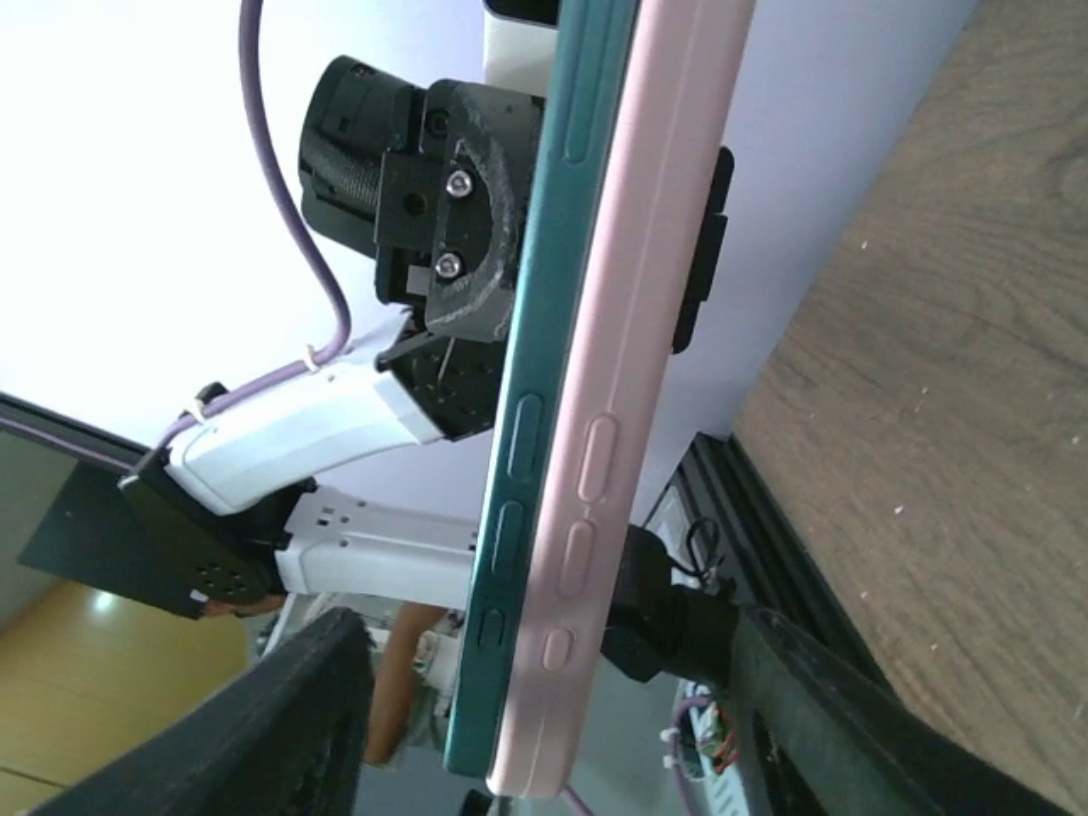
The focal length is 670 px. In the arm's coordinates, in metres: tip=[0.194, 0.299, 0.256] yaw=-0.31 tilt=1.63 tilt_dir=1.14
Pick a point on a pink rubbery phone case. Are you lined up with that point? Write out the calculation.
Pink rubbery phone case: pixel (689, 41)
Spot straight below the gripper: (551, 647)
Offset right in the image ≈ 0.077 m
Offset up in the image ≈ 0.001 m
Image right, in the arm's axes = (cos(yaw), sin(yaw)) = (cos(-0.31), sin(-0.31)) = (0.952, -0.305)
Image up, in the arm's axes = (-sin(yaw), cos(yaw)) = (0.305, 0.952)
Move = offset right × image right + offset up × image up = 0.077 × (0.952, -0.305) + 0.001 × (0.305, 0.952) = (0.074, -0.023) m
New position = tip + move = (0.194, 0.299) + (0.074, -0.023) = (0.268, 0.276) m
Distance to move = √(0.074² + (-0.023)²) = 0.077 m
Lined up (within 0.02 m)? 0.077 ≥ 0.02, so no
